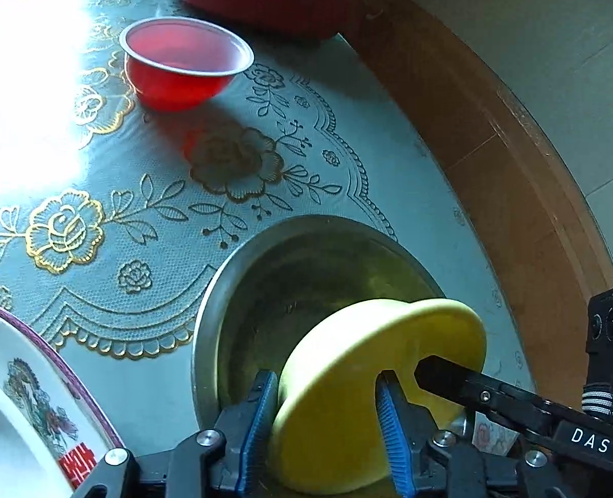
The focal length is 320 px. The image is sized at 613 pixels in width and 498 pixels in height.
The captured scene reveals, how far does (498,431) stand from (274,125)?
397 mm

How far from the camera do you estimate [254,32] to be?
0.40m

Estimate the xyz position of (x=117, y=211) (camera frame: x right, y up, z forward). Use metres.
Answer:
(-0.119, 0.028, 0.172)

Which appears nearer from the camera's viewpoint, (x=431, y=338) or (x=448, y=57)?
(x=431, y=338)

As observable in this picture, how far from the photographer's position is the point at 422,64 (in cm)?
111.4

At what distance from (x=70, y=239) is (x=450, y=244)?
15.01 inches

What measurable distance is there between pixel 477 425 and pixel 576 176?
0.94 m

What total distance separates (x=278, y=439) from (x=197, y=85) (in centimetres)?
23.0

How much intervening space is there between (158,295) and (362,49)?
1.61m

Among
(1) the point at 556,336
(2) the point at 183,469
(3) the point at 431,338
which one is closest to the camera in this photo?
(2) the point at 183,469

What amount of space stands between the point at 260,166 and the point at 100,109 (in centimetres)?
15.1

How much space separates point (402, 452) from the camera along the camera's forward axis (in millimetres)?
67

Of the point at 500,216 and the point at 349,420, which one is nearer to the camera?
the point at 349,420

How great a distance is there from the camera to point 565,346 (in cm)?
74.8

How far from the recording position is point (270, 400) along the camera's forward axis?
3.93 inches

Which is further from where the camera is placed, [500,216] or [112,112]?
[500,216]

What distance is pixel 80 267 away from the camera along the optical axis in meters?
0.14

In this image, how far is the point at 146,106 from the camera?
224 millimetres

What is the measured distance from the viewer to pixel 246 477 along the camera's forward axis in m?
0.06

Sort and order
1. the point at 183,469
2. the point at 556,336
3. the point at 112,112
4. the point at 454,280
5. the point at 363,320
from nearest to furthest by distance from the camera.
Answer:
the point at 183,469, the point at 363,320, the point at 112,112, the point at 454,280, the point at 556,336

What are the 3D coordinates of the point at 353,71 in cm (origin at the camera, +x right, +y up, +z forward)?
(7.6, 31.9, 49.1)

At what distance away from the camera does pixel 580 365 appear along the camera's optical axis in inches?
27.41

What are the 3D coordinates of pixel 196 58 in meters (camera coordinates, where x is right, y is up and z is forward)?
(-0.107, 0.187, 0.250)
